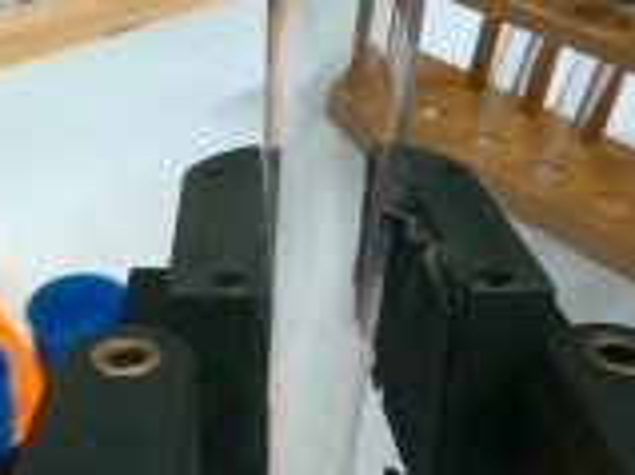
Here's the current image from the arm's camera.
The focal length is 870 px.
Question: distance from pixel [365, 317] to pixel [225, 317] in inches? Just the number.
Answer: 0.6

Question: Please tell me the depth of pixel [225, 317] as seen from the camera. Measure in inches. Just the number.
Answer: 3.1

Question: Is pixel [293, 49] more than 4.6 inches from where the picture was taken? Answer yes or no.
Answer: No

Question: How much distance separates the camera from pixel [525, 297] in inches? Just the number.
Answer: 3.0

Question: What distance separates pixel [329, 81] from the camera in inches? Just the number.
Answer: 2.7

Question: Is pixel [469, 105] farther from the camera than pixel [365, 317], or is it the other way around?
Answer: pixel [469, 105]

